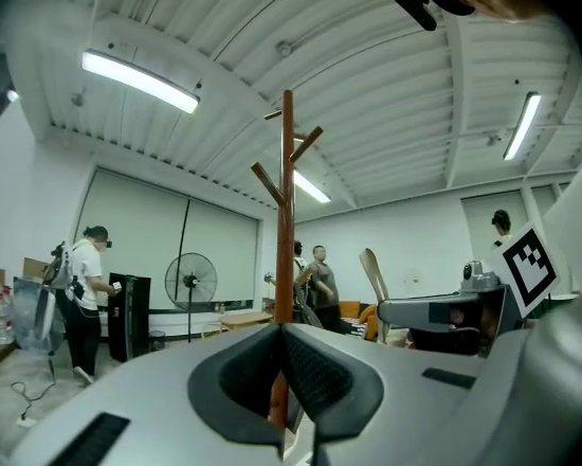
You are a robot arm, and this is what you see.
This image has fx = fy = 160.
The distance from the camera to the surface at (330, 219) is 14.3 ft.
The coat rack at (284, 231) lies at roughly 1.1 ft from the camera.
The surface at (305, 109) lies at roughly 6.1 ft from the camera.
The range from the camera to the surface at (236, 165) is 9.3 ft.
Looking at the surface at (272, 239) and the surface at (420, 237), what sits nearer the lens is the surface at (420, 237).
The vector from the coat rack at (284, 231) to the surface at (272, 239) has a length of 13.8 ft.
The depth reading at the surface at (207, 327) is 8.8 ft.
